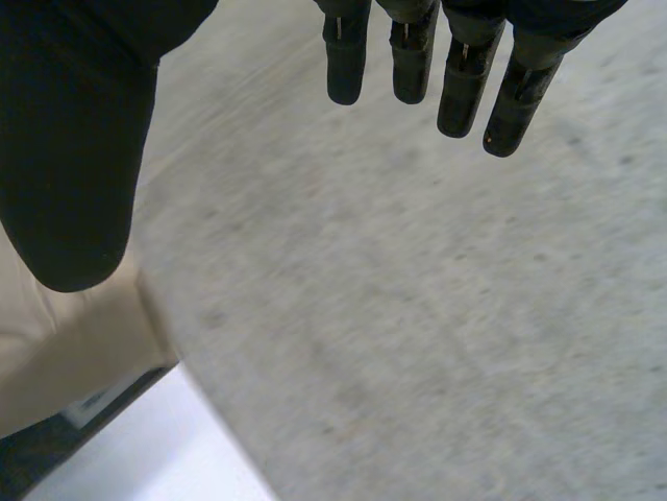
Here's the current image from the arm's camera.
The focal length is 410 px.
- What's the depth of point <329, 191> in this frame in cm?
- The distance between the lens and point <329, 191> is 53cm.
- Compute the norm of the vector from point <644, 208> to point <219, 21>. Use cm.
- The estimated distance from point <219, 21> to point <644, 208> is 59cm.
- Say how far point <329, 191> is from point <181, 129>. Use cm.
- The segment joining point <329, 191> and point <181, 129> has a length of 22cm.
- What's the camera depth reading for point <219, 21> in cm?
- The distance between the lens and point <219, 21> is 55cm.
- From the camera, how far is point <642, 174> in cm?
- The estimated depth of point <642, 174> from the camera is 48cm.
